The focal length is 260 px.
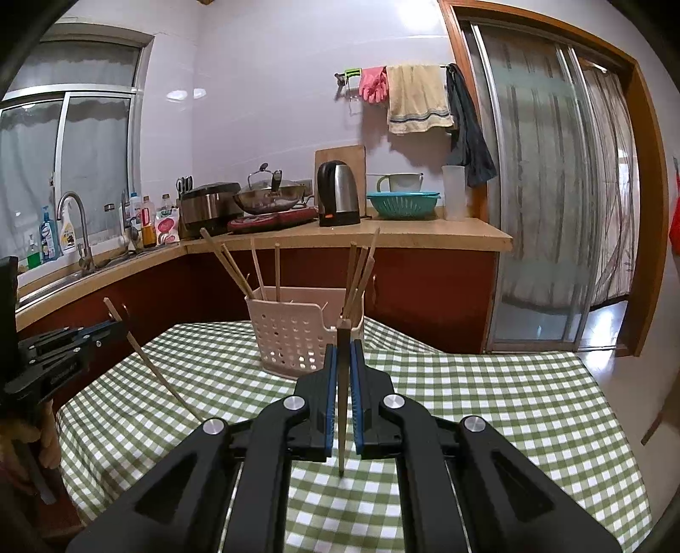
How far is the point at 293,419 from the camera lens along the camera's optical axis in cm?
6.8

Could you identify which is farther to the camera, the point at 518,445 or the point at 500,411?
the point at 500,411

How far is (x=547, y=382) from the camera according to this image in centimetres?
32.2

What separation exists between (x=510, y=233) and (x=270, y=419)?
5.177 ft

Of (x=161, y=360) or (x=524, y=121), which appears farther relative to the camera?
(x=524, y=121)

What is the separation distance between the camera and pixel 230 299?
3.080 ft

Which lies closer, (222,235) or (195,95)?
(222,235)

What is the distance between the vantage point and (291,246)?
0.760 m

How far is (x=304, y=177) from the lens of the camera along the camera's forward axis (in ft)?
4.164

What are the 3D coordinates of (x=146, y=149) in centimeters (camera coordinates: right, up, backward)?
(-119.3, 83.7, -108.9)

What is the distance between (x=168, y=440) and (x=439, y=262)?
70.5cm

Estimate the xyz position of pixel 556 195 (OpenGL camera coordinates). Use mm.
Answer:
(1255, 535, -1065)

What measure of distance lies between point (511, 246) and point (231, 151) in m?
1.545

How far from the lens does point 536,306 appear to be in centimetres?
130.7

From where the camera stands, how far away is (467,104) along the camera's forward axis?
2.685 feet

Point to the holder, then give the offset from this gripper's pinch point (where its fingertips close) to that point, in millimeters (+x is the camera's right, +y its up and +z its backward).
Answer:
(293, 332), offset (-74, -32, -261)

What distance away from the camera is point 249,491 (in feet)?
0.128

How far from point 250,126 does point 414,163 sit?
3.155ft
